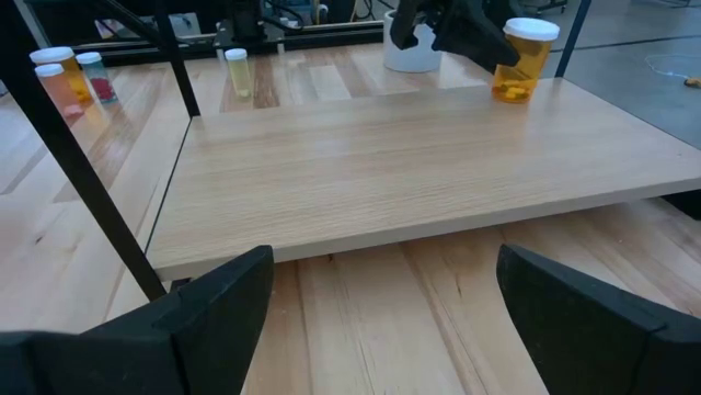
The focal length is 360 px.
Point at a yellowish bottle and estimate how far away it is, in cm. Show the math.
Position in the image: (237, 55)
Endpoints: (235, 48), (242, 97)
Span in the image = √((242 - 235)² + (97 - 48)²) = 49 px
Physical span ≈ 6.6 cm
Depth = focal length × physical span / span in the image = 360 × 6.6 / 49 = 48.5 cm
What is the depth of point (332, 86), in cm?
54.7
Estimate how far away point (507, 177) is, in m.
0.28
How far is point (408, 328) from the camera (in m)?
0.22
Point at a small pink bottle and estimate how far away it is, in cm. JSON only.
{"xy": [49, 71], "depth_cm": 43.2}
